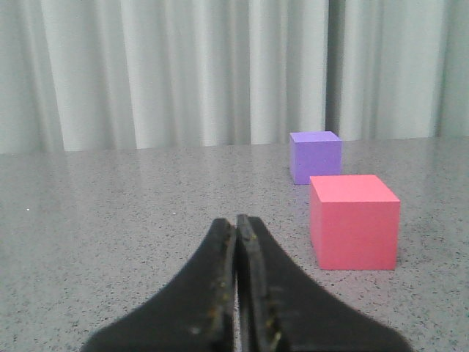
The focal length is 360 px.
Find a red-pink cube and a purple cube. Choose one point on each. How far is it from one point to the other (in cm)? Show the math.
Red-pink cube: at (355, 209), depth ≈ 27.8 cm
Purple cube: at (315, 150), depth ≈ 47.3 cm
Difference across the image ≈ 5.2 cm
Depth difference = 47.3 - 27.8 = 19.5 cm
Straight-line distance = √(difference across the image² + depth difference²) = √(5.2² + 19.5²) = 20.2 cm
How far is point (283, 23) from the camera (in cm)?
67.4
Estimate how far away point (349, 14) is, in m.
0.66
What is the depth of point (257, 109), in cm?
69.6
